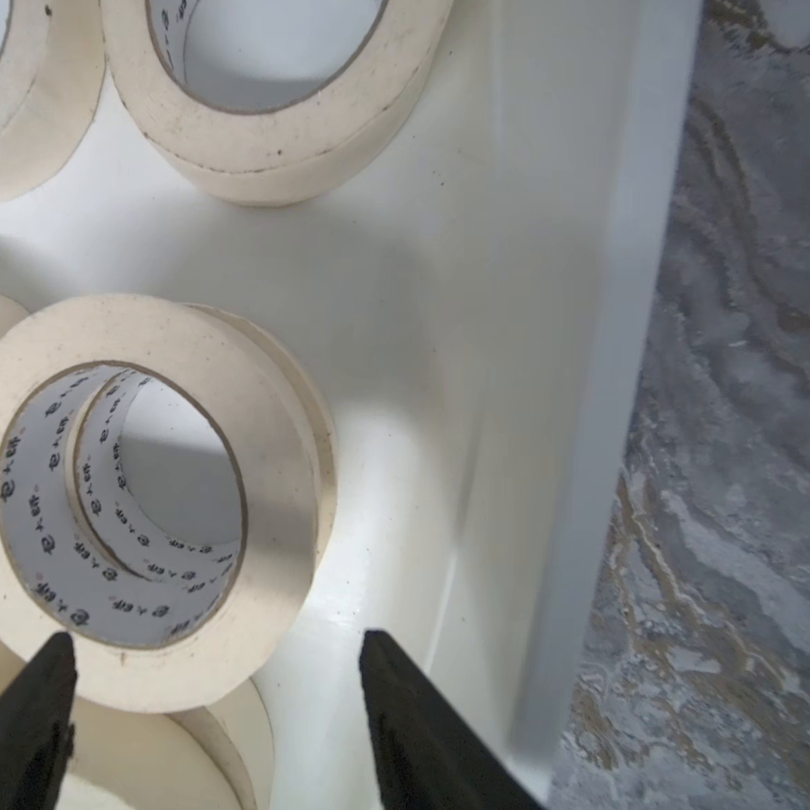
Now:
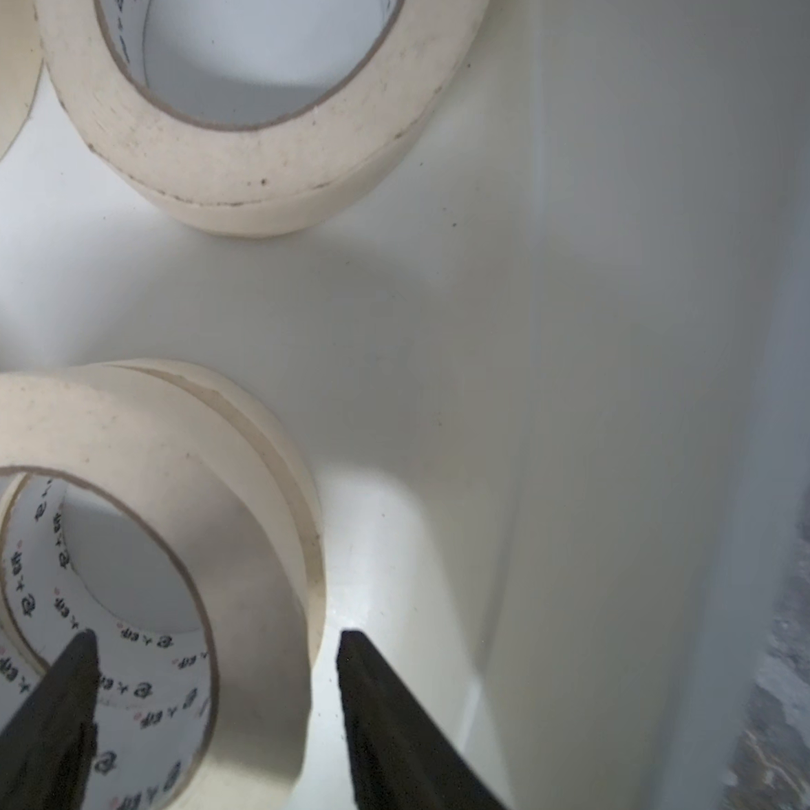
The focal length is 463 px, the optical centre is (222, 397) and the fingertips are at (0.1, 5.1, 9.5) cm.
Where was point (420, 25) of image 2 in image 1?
[399, 22]
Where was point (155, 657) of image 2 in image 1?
[198, 557]
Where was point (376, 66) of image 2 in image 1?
[366, 56]
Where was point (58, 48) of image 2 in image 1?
[120, 61]
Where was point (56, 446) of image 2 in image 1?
[127, 344]
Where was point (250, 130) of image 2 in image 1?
[268, 113]
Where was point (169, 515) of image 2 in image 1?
[210, 390]
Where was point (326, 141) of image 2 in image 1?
[328, 117]
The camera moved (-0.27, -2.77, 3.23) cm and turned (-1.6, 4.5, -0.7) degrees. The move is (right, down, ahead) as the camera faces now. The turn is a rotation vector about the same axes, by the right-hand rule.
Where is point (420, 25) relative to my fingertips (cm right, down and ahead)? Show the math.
In image 1: (399, 22)
Lens distortion: small
Corrected for the turn = (399, 22) rotated by (1.6, -4.5, 0.7) degrees = (367, 13)
Disparity in x = 367 - 420 = -53 px
Pixels from centre = 367 - 222 = 145 px
Depth = (focal length * move right - pixels from centre * move ahead) / disparity = (463 * (-0.27) - 145 * 3.23) / (-53) = (-125.01 - 468.35) / (-53) = -593.36 / (-53) = 11.2 cm
Right of the camera ~ 4.8 cm
Down from the camera ~ -8.4 cm
Offset = (right, down, depth) - fingertips = (4.8, -8.4, 11.2) - (0.1, 5.1, 9.5) = (4.7, -13.5, 1.7) cm
Between the fingers? no
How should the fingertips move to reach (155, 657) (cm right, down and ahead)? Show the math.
In image 1: (198, 557)
Lens distortion: small
Corrected for the turn = (198, 557) rotated by (1.6, -4.5, 0.7) degrees = (160, 543)
Disparity in y = 543 - 657 = -114 px
Pixels from centre = 543 - 397 = 146 px
Depth = (focal length * move down - pixels from centre * move ahead) / disparity = (463 * (-2.77) - 146 * 3.23) / (-114) = (-1282.51 - 471.58) / (-114) = -1754.09 / (-114) = 15.4 cm
Right of the camera ~ -2.2 cm
Down from the camera ~ 8.1 cm
Offset = (right, down, depth) - fingertips = (-2.2, 8.1, 15.4) - (0.1, 5.1, 9.5) = (-2.3, 3.0, 5.9) cm
Between the fingers? no
